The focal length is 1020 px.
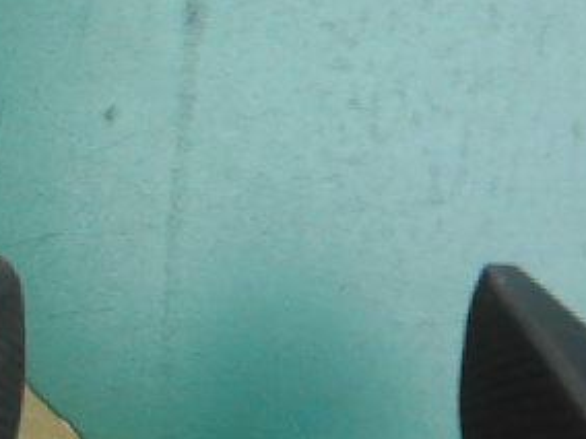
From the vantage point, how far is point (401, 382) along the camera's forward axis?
28.0 cm

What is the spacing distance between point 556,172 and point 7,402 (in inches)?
7.92

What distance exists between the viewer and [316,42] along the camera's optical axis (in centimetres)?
28.9

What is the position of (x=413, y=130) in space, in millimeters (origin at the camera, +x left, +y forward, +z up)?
(-34, 287, 25)

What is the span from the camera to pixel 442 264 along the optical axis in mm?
283

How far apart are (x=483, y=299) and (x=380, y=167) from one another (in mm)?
170

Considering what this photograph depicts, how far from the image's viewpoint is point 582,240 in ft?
0.93

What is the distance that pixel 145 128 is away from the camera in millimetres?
285

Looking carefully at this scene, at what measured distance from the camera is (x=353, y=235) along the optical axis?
0.930 feet

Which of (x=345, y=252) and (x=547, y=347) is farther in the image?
(x=345, y=252)

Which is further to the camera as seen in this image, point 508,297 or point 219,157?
point 219,157

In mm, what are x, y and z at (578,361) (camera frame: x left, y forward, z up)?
(-26, 99, -13)

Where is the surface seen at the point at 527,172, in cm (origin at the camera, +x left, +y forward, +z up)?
(-6.4, 28.6, 1.3)

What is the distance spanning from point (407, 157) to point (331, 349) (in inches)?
2.20

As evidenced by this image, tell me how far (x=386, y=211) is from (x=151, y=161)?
2.62 inches

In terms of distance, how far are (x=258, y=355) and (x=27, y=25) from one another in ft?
0.37

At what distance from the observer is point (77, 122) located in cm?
28.5

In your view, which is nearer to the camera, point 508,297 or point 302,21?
point 508,297

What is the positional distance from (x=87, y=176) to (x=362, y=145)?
0.08 metres

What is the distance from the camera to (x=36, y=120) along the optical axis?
0.28 m

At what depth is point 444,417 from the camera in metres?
0.28
